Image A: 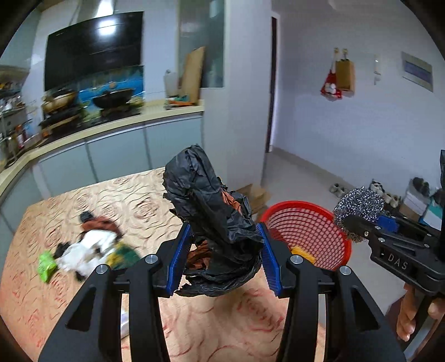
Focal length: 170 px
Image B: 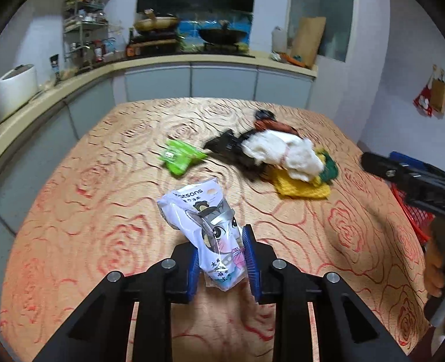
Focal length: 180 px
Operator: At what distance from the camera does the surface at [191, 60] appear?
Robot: 30.1 inches.
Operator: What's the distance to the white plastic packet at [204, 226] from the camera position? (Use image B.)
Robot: 3.8 inches.
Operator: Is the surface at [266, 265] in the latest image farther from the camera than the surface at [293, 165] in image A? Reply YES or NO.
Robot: NO.
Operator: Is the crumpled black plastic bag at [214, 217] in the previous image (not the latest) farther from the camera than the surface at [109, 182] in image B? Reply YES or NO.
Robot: NO.
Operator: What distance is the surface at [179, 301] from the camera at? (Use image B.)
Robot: 2.3 inches.
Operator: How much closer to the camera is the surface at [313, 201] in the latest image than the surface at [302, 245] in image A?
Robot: 8.0 inches.
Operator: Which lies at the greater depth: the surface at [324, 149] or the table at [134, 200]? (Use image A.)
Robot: The surface at [324, 149].
